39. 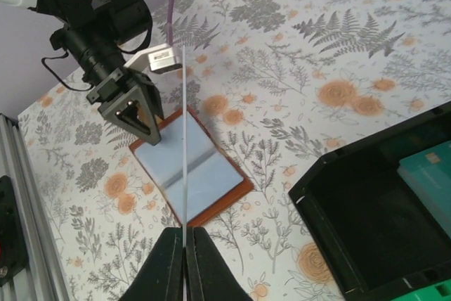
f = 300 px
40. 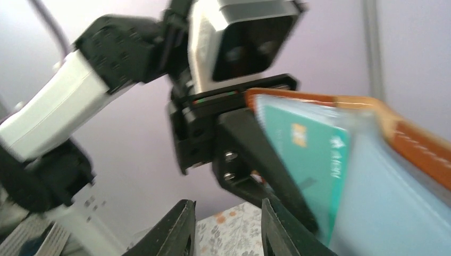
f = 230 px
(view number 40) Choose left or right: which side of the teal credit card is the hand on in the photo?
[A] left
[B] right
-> A
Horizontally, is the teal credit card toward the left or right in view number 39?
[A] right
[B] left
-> A
